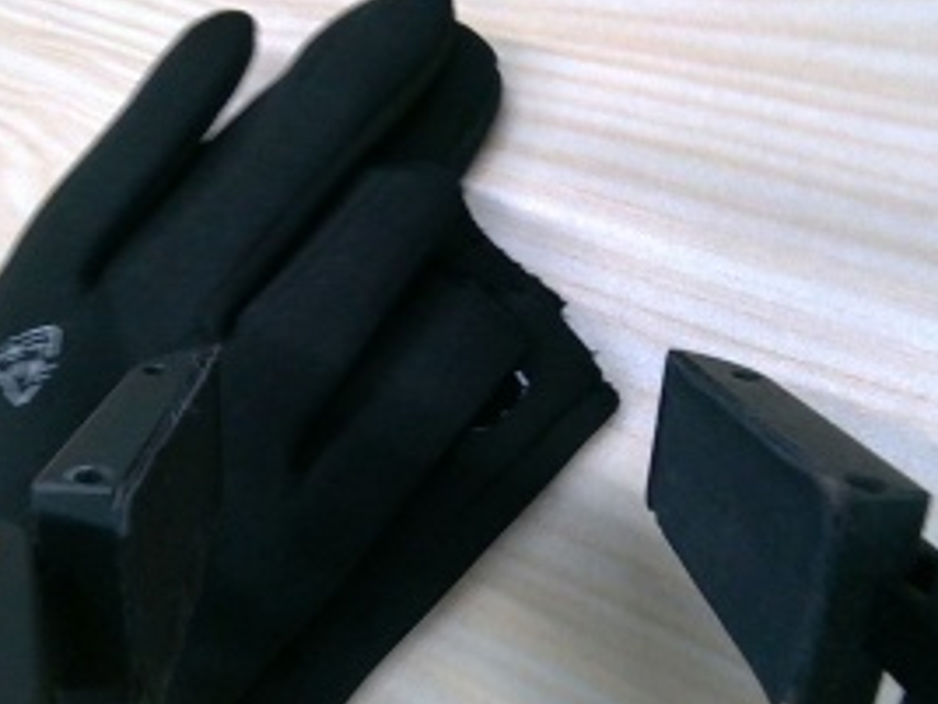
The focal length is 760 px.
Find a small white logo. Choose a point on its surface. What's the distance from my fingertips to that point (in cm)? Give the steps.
Where the fingertips would meet: pixel (423, 387), depth ≈ 11.2 cm
Small white logo: pixel (22, 366), depth ≈ 14.5 cm
Forward = object depth - fingertip depth = 14.5 - 11.2 = 3.3 cm
Right of the fingertips ≈ -7.4 cm
Down from the fingertips ≈ -0.2 cm
Total distance = √(forward² + right² + down²) = √(3.3² + (-7.4)² + (-0.2)²) = 8.1 cm
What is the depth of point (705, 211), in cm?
14.0
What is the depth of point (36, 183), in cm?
18.8
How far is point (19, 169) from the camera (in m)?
0.192
